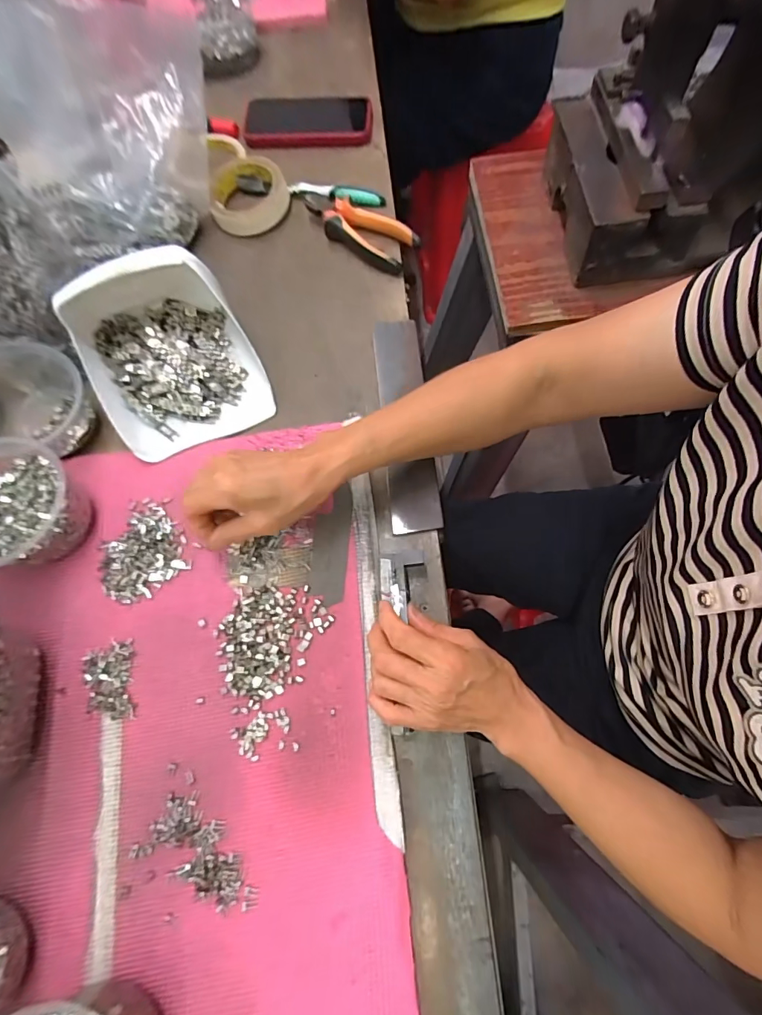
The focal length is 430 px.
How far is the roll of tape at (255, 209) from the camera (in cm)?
52.6
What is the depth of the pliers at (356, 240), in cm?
51.3
